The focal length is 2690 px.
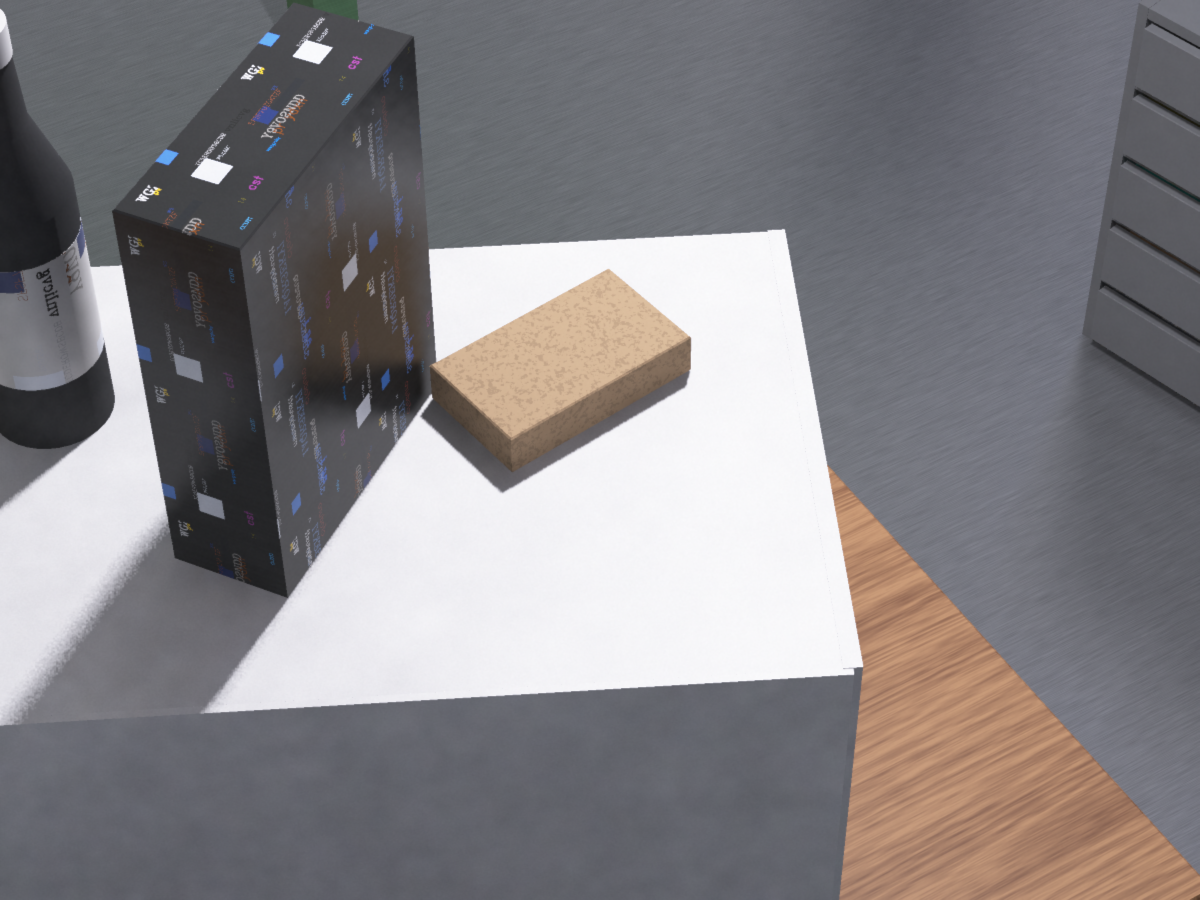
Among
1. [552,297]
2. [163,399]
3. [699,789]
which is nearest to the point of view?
[163,399]

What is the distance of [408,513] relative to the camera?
4.139 feet

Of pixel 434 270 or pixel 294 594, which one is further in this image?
pixel 434 270

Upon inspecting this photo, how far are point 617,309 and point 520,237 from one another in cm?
177.9

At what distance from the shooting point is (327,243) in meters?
1.148

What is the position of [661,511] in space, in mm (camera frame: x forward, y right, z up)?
(1262, 29, -29)

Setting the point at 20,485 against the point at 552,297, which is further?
the point at 552,297

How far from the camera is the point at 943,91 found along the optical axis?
327.0 centimetres

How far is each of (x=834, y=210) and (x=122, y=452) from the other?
1.918m

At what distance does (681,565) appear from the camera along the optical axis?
1.238 meters

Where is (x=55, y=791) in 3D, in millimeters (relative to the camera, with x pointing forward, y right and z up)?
(1213, -246, -154)

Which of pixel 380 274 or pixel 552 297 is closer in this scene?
pixel 380 274

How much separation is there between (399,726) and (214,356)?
0.191 metres

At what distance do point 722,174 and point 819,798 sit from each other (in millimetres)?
1969

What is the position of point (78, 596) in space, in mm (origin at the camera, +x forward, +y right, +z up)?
(1227, -238, -67)

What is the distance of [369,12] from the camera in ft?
11.109

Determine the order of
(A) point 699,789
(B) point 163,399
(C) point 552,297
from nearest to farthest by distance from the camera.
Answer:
(B) point 163,399 → (A) point 699,789 → (C) point 552,297

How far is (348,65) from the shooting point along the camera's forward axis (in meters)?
1.152

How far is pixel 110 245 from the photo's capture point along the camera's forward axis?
3085 millimetres

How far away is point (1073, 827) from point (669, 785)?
414mm

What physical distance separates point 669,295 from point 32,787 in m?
0.402

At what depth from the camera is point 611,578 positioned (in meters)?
1.233

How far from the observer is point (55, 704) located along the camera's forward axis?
1184mm
